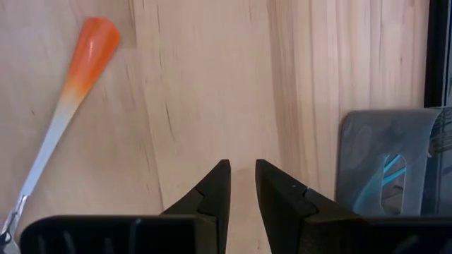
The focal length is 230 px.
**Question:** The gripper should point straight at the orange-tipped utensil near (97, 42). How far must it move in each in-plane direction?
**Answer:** Left: 0.088 m, up: 0.056 m.

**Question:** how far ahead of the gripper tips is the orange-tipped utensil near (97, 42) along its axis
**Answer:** 0.052 m.

